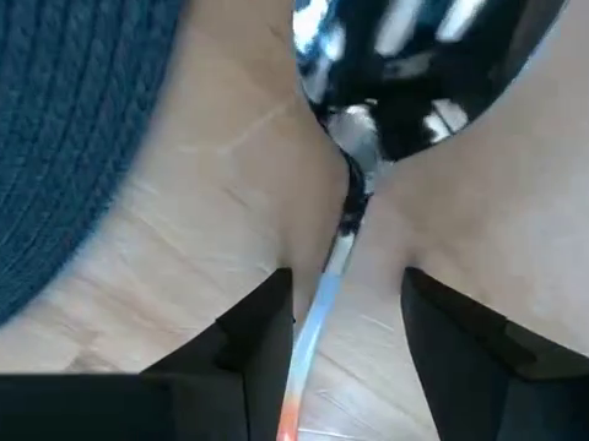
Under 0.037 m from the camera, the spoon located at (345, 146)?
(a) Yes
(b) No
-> (b)
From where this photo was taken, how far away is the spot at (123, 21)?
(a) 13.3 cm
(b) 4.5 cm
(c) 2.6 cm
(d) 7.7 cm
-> (d)
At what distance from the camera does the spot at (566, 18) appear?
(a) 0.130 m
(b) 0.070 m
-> (b)
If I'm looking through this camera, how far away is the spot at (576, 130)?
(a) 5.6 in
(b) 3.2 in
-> (b)
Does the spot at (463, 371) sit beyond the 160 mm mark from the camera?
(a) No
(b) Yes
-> (a)
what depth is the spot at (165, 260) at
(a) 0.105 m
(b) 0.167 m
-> (a)
